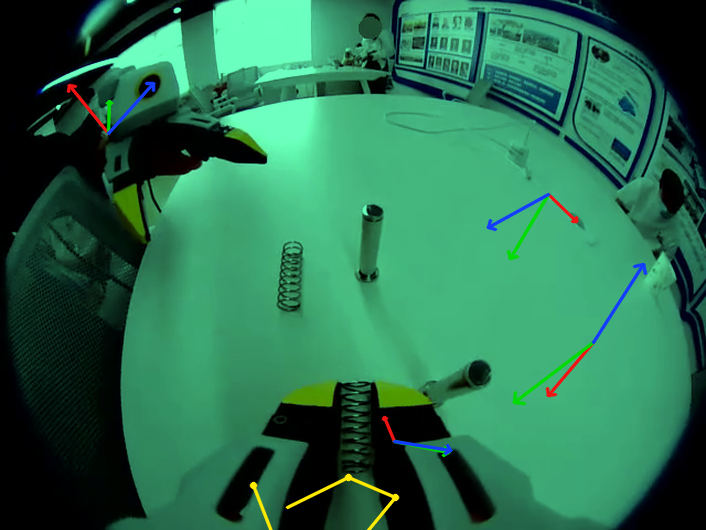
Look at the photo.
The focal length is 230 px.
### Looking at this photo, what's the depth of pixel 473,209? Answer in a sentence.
I'd say 0.224 m.

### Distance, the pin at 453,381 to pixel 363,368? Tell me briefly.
~0.060 m

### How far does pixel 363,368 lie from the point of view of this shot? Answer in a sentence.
I'd estimate 0.128 m.

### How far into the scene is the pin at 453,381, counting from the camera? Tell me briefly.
About 0.082 m from the camera.

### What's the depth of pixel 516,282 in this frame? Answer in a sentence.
It's roughly 0.168 m from the lens.

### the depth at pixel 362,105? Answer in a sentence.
That's 0.483 m.

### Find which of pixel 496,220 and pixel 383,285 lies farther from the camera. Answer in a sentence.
Pixel 496,220 is farther.

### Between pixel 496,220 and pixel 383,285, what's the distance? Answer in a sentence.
They're about 0.159 m apart.

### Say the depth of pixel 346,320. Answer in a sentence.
The depth is 0.146 m.

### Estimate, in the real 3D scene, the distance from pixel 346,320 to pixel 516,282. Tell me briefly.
Looks like 0.149 m.

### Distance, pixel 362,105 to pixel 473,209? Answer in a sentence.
The distance is about 0.458 m.

